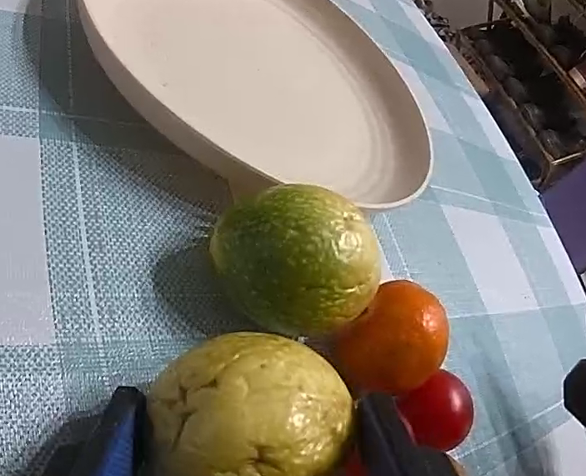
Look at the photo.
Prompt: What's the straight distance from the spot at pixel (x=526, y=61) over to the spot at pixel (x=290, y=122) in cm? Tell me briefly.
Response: Roughly 188.9 centimetres in a straight line.

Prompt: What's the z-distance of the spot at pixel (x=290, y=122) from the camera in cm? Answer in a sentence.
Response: The camera is 25.0 centimetres from the spot at pixel (x=290, y=122).

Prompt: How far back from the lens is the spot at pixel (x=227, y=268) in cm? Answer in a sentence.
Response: It's roughly 14.9 centimetres from the lens.

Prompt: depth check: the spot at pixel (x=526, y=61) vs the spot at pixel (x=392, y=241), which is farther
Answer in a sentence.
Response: The spot at pixel (x=526, y=61) is the more distant one.

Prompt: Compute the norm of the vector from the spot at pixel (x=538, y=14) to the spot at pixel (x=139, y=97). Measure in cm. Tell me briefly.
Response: roughly 196.8 centimetres

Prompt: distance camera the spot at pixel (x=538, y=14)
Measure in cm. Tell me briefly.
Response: 166.0 centimetres, roughly.

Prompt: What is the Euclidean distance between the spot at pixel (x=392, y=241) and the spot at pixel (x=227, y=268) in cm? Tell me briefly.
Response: 12.7 centimetres

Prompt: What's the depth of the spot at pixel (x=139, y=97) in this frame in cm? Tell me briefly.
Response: Roughly 16.8 centimetres.

